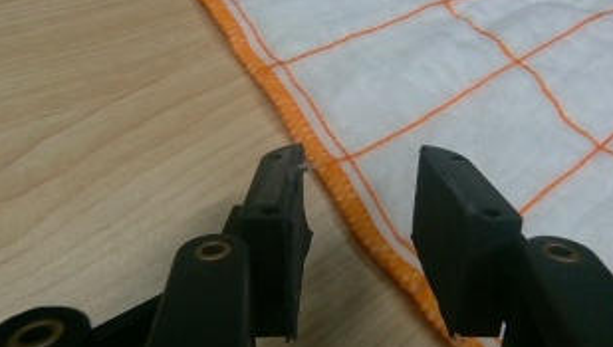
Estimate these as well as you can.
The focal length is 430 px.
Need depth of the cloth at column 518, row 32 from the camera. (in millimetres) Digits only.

181

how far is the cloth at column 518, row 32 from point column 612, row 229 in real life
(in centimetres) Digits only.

9.1

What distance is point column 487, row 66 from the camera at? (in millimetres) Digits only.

169

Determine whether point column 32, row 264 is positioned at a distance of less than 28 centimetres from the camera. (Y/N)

Y.

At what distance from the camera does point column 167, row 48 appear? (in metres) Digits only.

0.162

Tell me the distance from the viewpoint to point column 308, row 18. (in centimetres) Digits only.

17.6

